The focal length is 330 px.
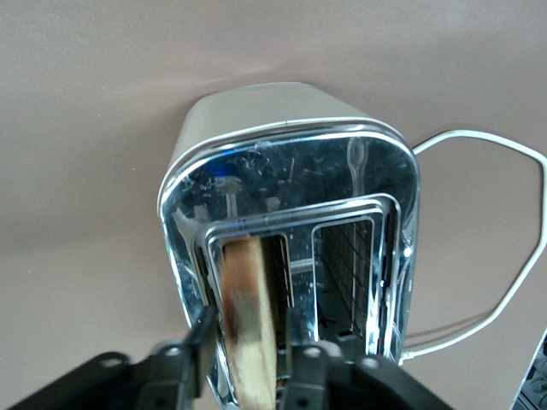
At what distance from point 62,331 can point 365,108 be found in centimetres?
45.2

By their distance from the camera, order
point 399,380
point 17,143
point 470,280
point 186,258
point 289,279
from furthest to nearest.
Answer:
point 470,280 → point 17,143 → point 289,279 → point 186,258 → point 399,380

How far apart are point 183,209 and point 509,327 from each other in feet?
2.062

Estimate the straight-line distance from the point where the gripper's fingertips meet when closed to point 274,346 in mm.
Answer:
68

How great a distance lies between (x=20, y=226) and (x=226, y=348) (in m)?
0.288

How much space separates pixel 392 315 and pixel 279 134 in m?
0.155

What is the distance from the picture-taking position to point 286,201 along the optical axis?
0.177 m

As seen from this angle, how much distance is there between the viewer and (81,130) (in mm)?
311

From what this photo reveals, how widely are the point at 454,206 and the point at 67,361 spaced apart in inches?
21.54

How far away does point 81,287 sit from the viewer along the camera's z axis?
1.275 ft

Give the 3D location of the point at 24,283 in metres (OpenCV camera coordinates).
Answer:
(-0.287, 0.088, 0.374)

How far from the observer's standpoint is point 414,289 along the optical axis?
0.479 meters

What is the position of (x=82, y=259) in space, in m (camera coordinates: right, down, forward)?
(-0.219, 0.060, 0.372)

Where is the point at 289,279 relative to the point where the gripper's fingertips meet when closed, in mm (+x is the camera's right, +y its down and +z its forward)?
(19, -14, 42)

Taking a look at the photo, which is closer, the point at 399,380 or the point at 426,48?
the point at 399,380

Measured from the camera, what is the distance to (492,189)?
42.2 centimetres

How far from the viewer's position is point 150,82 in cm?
30.3

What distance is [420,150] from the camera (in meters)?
0.378

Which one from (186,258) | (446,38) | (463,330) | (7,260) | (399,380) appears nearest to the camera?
(399,380)

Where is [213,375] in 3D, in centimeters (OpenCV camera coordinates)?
(-4.4, 11.8, 22.9)

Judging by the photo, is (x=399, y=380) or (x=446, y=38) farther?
(x=446, y=38)

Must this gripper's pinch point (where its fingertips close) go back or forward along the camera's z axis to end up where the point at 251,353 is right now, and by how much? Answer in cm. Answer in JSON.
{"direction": "forward", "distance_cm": 2.5}

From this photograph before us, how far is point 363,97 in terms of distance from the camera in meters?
0.343

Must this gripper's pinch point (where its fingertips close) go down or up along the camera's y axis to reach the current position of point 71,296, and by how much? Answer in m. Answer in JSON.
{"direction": "down", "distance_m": 0.049}

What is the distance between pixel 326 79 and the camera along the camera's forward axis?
0.328 meters

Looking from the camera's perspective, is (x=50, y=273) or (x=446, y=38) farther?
(x=50, y=273)

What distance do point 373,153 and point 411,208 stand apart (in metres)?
0.047
